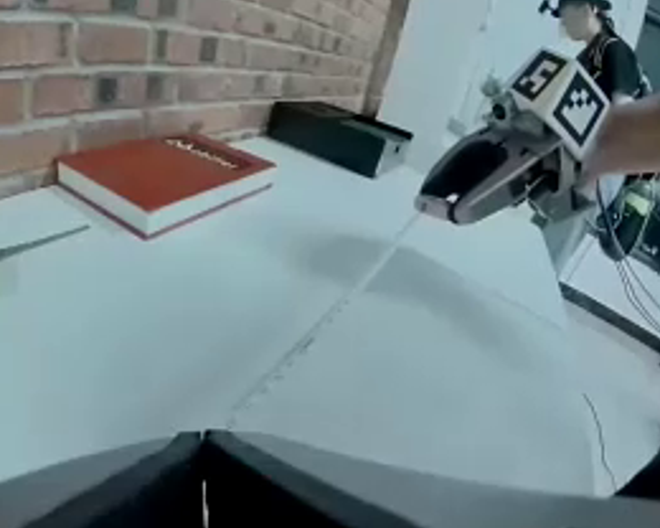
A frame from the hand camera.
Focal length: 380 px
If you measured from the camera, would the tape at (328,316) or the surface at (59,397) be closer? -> The surface at (59,397).
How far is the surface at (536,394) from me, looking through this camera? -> 359 millimeters.
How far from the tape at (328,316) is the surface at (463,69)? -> 1213 millimeters.
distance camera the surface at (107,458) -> 81 millimeters.
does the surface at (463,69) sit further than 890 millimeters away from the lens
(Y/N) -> Y.
